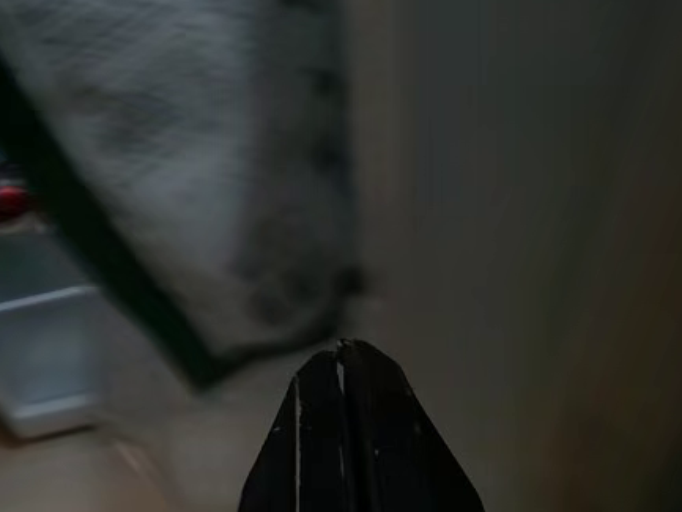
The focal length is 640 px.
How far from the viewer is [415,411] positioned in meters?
0.089

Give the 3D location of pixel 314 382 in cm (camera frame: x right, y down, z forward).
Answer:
(-0.4, 1.9, 9.6)

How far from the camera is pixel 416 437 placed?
0.083 meters

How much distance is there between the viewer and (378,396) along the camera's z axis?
8.9 centimetres

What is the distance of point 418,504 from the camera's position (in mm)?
73

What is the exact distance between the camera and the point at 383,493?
0.242 ft

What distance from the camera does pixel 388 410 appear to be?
8.7 cm

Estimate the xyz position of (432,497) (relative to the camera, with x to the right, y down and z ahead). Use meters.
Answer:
(0.011, 0.028, 0.075)

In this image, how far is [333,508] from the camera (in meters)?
0.074

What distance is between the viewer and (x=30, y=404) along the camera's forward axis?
0.922 m

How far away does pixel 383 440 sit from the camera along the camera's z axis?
81 millimetres
